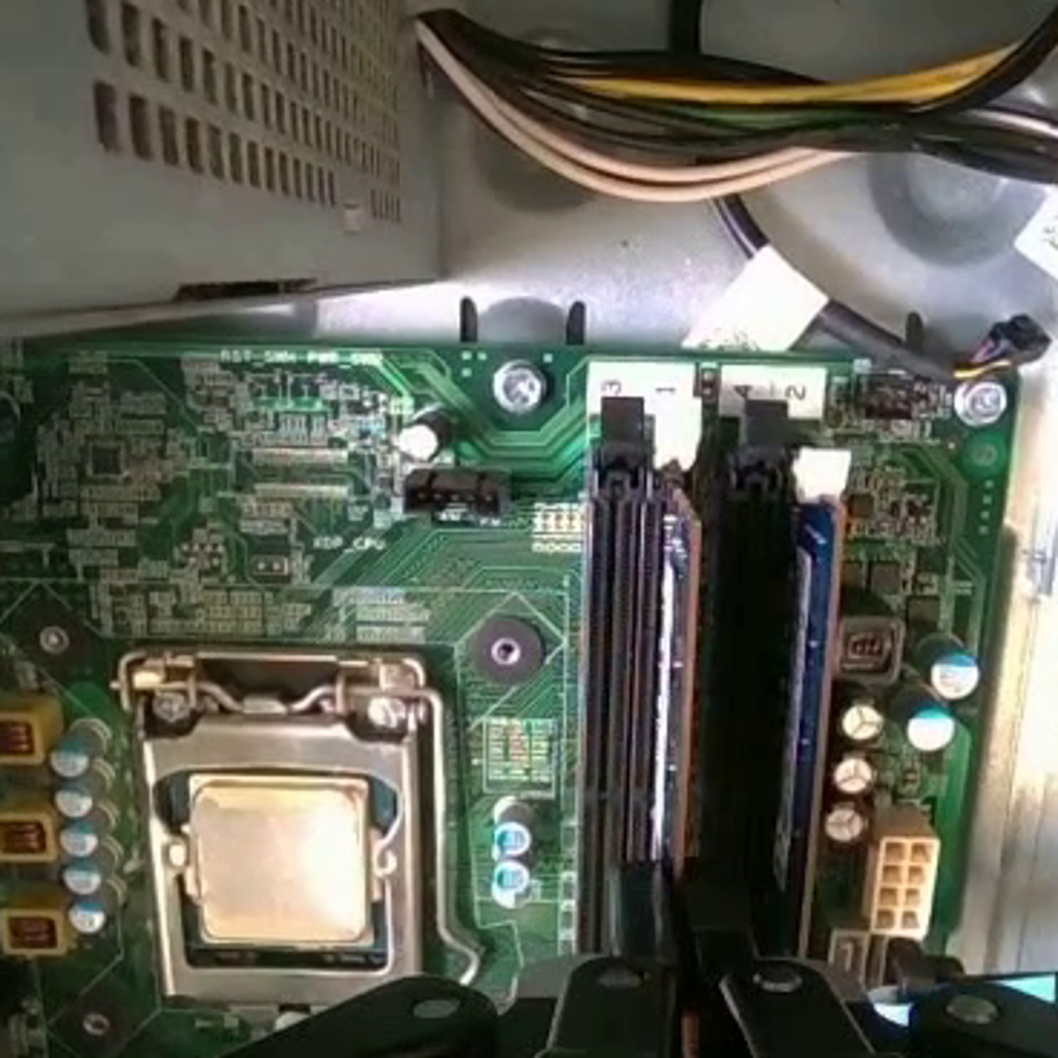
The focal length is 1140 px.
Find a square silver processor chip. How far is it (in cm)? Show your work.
Position in the image: (277, 875)
Opposite edges: (191, 861), (369, 861)
Apparent span = 369 - 191 = 178 px
Physical span: about 3.0 cm
Distance from the camera = focal length * physical span / apparent span = 1140 * 3.0 / 178 = 19.2 cm
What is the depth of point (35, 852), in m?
0.191
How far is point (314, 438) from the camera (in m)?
0.179
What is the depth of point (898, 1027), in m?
0.112
